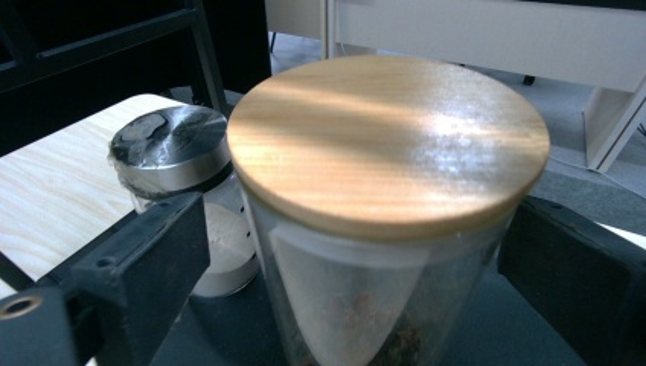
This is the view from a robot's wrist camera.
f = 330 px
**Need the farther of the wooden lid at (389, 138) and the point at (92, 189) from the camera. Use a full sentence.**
Comparing the wooden lid at (389, 138) with the point at (92, 189), the object at greater depth is the point at (92, 189).

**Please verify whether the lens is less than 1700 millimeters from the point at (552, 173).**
Yes.

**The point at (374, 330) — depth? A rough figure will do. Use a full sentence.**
Judging by eye, the point at (374, 330) is 78 millimeters from the camera.

